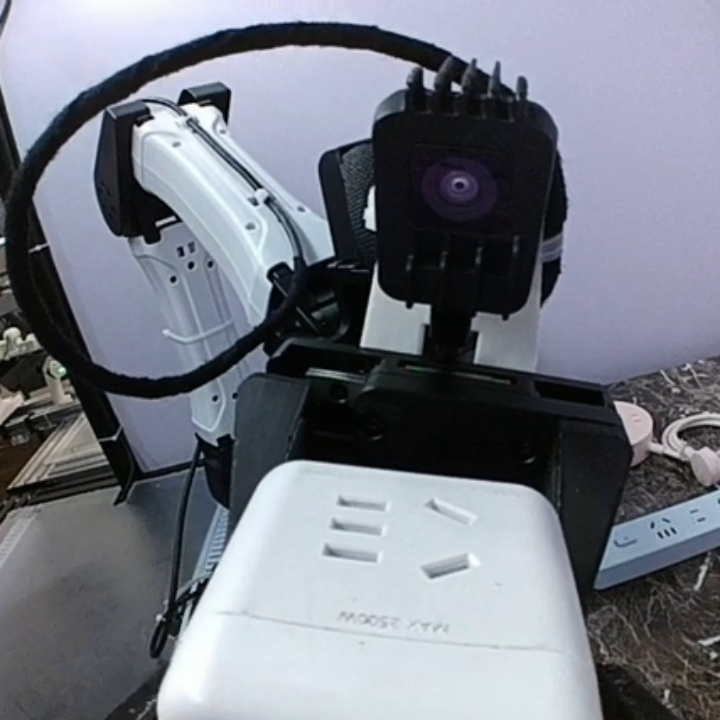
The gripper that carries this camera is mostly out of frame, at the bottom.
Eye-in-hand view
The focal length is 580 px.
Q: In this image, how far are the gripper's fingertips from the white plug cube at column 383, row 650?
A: Around 3.7 cm, I'd say.
